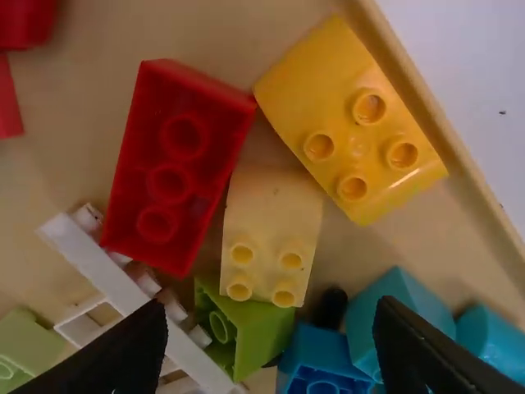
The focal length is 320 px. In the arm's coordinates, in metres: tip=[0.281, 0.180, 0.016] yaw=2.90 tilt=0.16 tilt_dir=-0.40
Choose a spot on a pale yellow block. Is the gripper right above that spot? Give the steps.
Pale yellow block: pixel (271, 206)
Where the gripper would land: (280, 271)
Offset right in the image ~ -0.004 m
Offset up in the image ~ 0.024 m
Image right, in the arm's axes = (cos(yaw), sin(yaw)) = (cos(2.90), sin(2.90)) = (-0.971, 0.239)
Image up, in the arm's axes = (-sin(yaw), cos(yaw)) = (-0.239, -0.971)
Move = offset right * image right + offset up * image up = -0.004 * (-0.971, 0.239) + 0.024 * (-0.239, -0.971) = (-0.002, -0.024) m
New position = tip + move = (0.281, 0.180) + (-0.002, -0.024) = (0.279, 0.156) m
Length of the move = sqrt((-0.002)**2 + (-0.024)**2) = 0.024 m
Lined up (within 0.02 m)? 0.024 >= 0.02, so no
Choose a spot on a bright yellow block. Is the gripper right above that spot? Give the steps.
Bright yellow block: pixel (336, 90)
Where the gripper would land: (280, 271)
Offset right in the image ~ 0.015 m
Offset up in the image ~ 0.061 m
Image right, in the arm's axes = (cos(yaw), sin(yaw)) = (cos(2.90), sin(2.90)) = (-0.971, 0.239)
Image up, in the arm's axes = (-sin(yaw), cos(yaw)) = (-0.239, -0.971)
Move = offset right * image right + offset up * image up = 0.015 * (-0.971, 0.239) + 0.061 * (-0.239, -0.971) = (-0.029, -0.056) m
New position = tip + move = (0.281, 0.180) + (-0.029, -0.056) = (0.252, 0.124) m
Length of the move = sqrt((-0.029)**2 + (-0.056)**2) = 0.063 m
Lined up (within 0.02 m)? 0.063 >= 0.02, so no
